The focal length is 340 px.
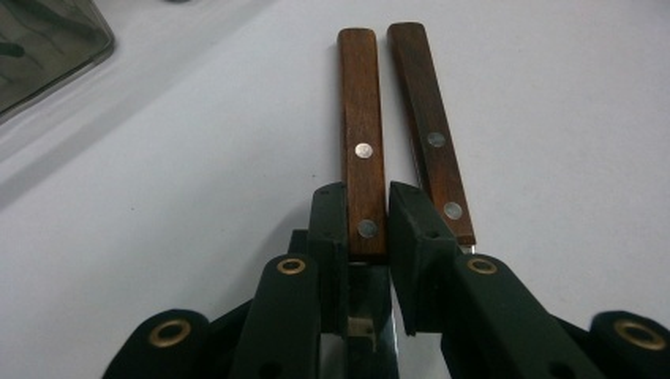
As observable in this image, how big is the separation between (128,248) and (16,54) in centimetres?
7.7

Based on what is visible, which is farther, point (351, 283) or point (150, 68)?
point (150, 68)

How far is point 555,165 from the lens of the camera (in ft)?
0.431

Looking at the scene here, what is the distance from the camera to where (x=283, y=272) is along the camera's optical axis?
0.067 metres

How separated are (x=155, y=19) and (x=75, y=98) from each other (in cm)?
5.0

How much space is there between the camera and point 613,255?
117 mm

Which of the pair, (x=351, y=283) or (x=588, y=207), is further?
(x=588, y=207)

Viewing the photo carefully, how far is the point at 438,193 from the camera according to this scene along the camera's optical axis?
0.111m

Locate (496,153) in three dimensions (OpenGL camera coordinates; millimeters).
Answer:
(62, 14, -132)

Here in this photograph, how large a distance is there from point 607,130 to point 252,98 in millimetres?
146

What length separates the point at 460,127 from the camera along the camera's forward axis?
13.6cm

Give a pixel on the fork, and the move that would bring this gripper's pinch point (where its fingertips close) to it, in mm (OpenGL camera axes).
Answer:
(430, 131), offset (24, 28, -8)

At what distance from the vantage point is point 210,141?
0.126 m

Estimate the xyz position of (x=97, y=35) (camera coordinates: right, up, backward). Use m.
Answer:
(-0.093, 0.060, -0.133)

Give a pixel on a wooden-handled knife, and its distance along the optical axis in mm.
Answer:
[361, 135], 105 mm

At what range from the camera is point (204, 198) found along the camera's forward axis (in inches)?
4.58

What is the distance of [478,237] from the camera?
0.116m

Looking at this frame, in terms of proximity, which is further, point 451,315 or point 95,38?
point 95,38

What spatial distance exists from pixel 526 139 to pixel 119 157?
0.154 metres
